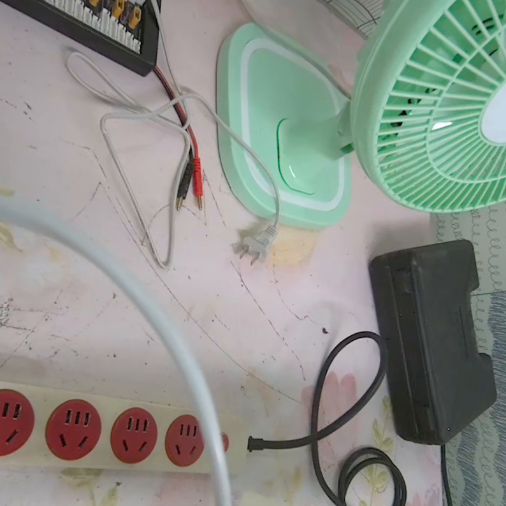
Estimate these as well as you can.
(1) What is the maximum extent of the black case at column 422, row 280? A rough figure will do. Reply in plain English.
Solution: It's about 23 cm long.
